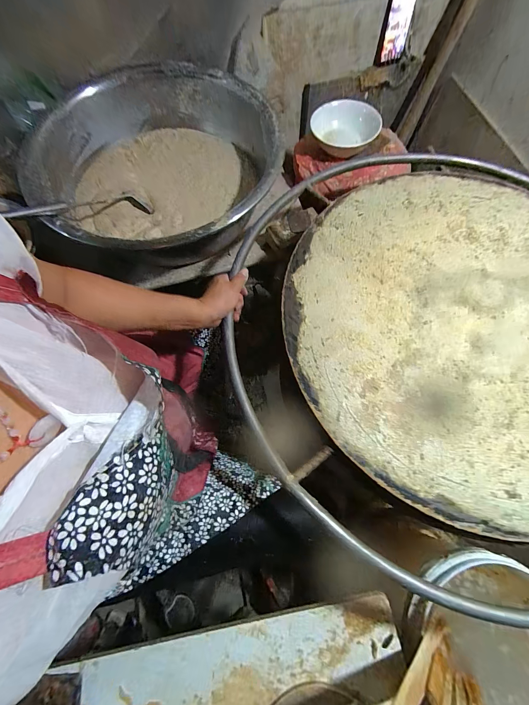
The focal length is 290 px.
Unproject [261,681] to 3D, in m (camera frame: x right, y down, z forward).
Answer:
(-0.005, 0.519, 0.455)

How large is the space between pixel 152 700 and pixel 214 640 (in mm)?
116

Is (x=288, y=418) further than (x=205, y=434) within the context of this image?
Yes

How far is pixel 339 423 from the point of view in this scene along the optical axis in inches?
16.42

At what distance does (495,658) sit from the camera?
1.722 feet

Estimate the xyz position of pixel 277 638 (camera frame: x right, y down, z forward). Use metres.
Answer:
(0.021, 0.469, 0.472)

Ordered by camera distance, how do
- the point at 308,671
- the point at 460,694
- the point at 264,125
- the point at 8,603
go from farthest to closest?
the point at 264,125, the point at 460,694, the point at 308,671, the point at 8,603

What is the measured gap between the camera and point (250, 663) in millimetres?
463

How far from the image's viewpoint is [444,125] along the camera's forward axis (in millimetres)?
959

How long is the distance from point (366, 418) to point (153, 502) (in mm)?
297

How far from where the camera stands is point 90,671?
451 mm

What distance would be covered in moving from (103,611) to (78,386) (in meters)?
1.24

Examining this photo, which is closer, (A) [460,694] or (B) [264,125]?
(A) [460,694]

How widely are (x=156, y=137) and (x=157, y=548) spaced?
3.429ft

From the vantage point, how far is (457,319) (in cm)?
47.1

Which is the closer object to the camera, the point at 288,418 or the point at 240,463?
the point at 240,463

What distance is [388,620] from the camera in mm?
475

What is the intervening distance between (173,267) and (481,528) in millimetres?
790

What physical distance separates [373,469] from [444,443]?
0.11 m

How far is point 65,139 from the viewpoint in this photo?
78.9cm

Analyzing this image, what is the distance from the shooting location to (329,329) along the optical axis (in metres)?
0.46

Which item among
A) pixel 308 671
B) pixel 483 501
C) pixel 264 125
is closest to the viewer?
pixel 483 501

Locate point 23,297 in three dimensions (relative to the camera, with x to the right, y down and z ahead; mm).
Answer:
(-180, -41, 215)
